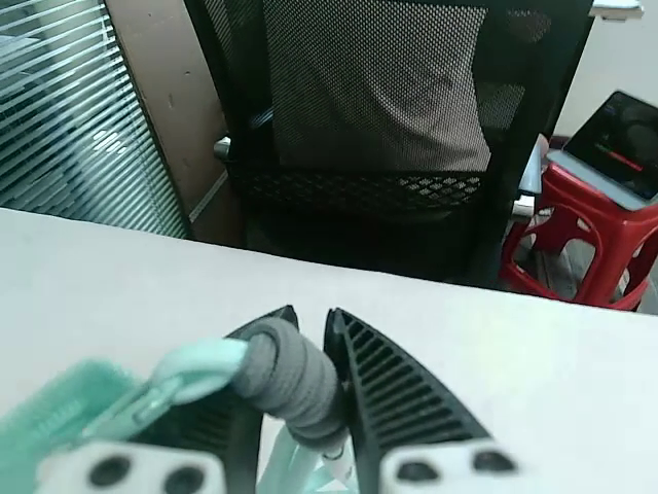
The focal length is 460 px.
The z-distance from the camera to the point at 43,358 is 0.350 meters.
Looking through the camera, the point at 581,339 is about 0.371 meters away.
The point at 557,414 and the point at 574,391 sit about 0.025 meters from each other.
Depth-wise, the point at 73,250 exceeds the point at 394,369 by 0.330 meters.
